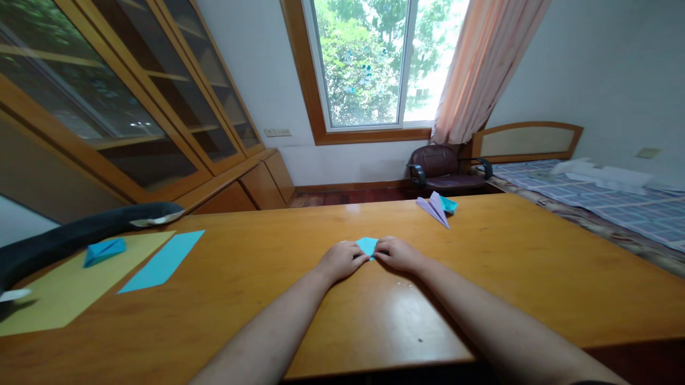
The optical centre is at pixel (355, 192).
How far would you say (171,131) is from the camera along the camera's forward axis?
0.775m

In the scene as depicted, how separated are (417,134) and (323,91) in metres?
0.994

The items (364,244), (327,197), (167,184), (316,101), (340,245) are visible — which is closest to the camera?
(340,245)

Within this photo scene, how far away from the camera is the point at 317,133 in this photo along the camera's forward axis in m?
1.604

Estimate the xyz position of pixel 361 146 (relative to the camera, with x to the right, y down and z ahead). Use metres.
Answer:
(0.059, -0.626, 1.713)

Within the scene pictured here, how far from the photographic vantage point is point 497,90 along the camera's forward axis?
4.556 ft

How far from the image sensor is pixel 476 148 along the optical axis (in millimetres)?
1661

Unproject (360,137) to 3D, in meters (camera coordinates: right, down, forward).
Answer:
(0.045, -0.716, 1.645)

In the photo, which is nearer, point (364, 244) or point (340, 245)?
point (340, 245)

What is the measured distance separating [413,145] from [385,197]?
79.4 cm

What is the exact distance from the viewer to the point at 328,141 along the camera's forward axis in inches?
64.70

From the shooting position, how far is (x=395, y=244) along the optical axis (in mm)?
382

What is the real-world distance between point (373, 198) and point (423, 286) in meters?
1.627

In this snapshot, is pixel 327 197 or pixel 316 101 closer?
pixel 316 101

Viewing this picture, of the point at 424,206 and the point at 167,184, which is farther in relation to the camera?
the point at 167,184

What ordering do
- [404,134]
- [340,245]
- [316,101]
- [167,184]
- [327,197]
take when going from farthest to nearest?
[327,197]
[404,134]
[316,101]
[167,184]
[340,245]

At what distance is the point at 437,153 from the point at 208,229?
1.879 metres

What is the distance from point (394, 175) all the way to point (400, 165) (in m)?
0.209

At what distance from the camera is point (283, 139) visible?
165.8 centimetres

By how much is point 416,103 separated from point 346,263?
8.979 m

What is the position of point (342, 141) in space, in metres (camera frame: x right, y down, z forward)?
(-0.138, -0.668, 1.659)

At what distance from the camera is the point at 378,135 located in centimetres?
164.0

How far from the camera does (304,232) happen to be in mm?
542
